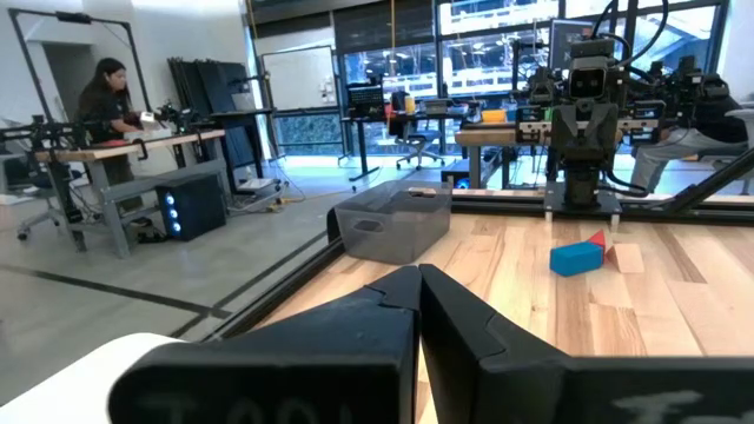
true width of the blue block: 1.5 inches.
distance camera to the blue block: 19.8 inches.
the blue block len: 2.9 inches.
